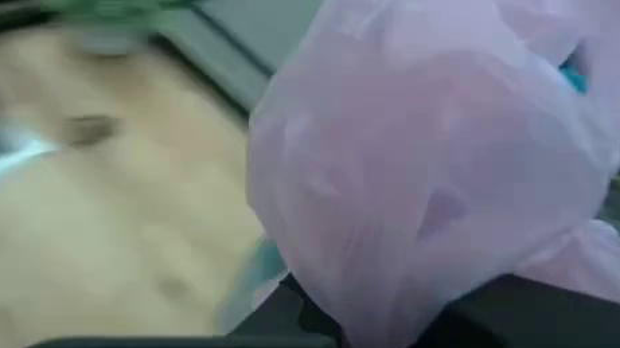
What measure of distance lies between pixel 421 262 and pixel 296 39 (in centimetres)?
221.0

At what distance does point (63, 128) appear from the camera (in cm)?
50.7

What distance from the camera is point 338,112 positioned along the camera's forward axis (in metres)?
0.08

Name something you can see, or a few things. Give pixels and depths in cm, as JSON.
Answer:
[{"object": "wad", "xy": [447, 180], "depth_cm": 7.1}]

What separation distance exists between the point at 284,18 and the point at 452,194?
2320mm

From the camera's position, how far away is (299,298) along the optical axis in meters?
0.07

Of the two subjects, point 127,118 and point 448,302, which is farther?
point 127,118

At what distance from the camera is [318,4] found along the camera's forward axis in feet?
8.06

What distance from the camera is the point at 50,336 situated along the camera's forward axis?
0.38m

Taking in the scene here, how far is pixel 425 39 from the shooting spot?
7.4 cm

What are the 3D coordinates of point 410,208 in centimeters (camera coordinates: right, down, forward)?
(1.6, 0.6, 7.0)

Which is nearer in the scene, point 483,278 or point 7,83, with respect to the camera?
point 483,278

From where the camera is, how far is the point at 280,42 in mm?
2102

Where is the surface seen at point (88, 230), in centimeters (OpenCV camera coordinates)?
(-23.1, 5.9, 44.6)

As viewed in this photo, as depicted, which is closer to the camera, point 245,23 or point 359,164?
point 359,164

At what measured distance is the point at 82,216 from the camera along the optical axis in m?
0.45

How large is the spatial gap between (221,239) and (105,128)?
7.98 inches
